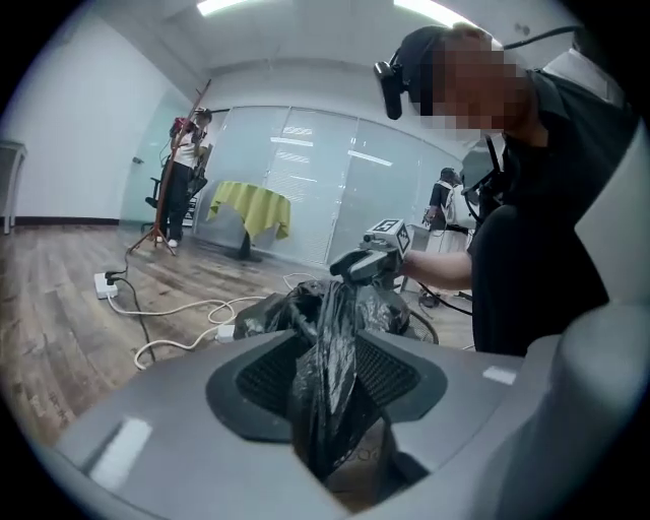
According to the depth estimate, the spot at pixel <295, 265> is 6.2 feet from the camera.
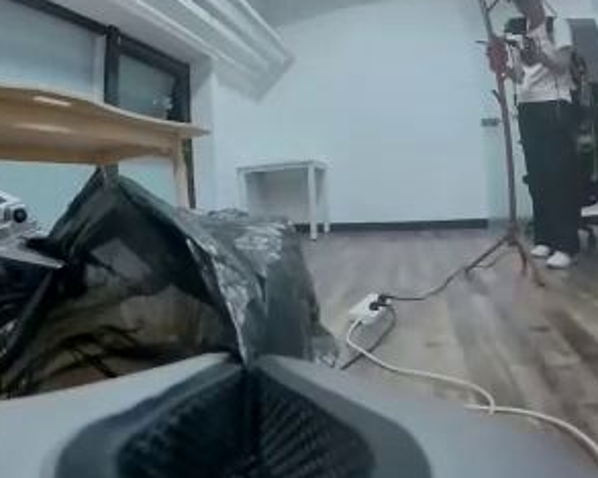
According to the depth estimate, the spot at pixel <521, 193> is 8.7 feet from the camera.
